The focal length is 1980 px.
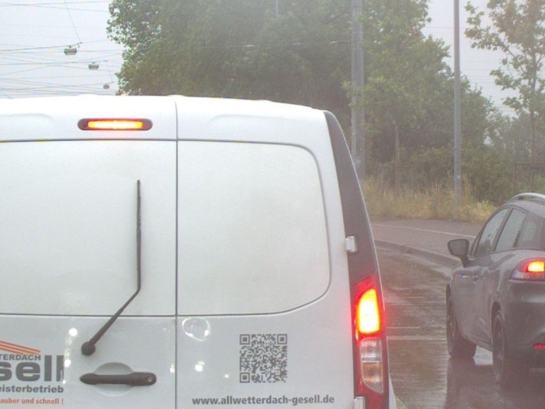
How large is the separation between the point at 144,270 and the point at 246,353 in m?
0.41

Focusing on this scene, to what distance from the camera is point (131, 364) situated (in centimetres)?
616

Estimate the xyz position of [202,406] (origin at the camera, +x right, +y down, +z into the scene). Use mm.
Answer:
(-218, 625, 6168)

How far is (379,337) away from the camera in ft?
22.9

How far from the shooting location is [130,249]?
6.18 metres

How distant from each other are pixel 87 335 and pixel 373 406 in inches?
36.4

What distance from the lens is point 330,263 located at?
6.24 metres

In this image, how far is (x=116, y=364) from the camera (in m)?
6.16

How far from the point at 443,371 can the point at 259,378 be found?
0.59 metres

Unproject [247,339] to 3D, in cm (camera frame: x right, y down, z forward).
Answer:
(-8, 42, 614)

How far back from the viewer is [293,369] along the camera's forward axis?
622 centimetres

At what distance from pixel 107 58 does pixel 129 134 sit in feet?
0.81

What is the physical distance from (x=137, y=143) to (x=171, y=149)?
24.9 inches

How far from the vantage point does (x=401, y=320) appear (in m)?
6.30

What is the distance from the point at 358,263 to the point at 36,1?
129 cm

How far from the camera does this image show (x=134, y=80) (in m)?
6.15

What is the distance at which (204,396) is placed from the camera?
6155mm

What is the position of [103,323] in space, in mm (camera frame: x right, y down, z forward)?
(-528, 368, 6174)
